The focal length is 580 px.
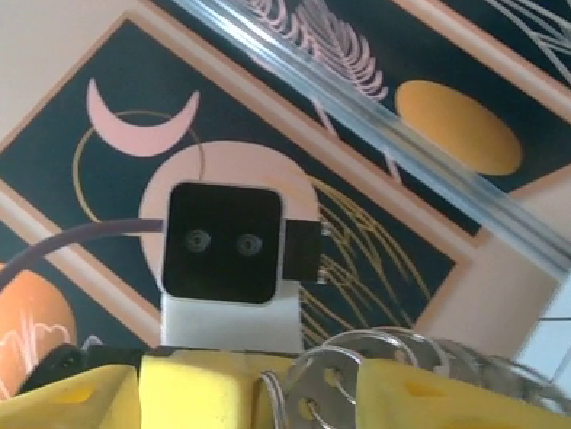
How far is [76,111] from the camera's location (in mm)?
812

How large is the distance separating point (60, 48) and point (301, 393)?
83.2 cm

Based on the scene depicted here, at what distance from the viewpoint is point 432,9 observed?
591mm

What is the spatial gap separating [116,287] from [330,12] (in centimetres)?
45.7

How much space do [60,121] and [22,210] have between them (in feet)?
0.456

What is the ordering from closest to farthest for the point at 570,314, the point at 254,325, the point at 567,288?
the point at 254,325 → the point at 570,314 → the point at 567,288

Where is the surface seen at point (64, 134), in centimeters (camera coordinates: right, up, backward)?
(-32.0, 11.6, -80.3)

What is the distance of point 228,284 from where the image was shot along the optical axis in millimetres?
203

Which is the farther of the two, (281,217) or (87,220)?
(87,220)

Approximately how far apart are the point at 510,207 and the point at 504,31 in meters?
0.328

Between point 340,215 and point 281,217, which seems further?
point 340,215

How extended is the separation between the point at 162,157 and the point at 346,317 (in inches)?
13.46

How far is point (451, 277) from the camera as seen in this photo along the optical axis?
2.712 feet

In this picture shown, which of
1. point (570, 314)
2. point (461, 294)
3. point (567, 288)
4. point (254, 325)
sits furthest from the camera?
point (461, 294)

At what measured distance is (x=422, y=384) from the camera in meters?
0.084

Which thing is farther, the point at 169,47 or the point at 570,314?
the point at 169,47

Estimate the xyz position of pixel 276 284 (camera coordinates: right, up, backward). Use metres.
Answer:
(-0.003, -0.024, -0.206)

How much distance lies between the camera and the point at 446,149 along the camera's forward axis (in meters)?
0.816

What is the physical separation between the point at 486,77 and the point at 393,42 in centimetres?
11.6

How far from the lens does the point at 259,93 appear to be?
84.9cm

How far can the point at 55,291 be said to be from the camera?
76.3 centimetres

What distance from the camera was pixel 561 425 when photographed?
0.072 metres

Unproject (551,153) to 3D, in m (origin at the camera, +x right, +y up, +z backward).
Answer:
(0.301, 0.070, -0.675)
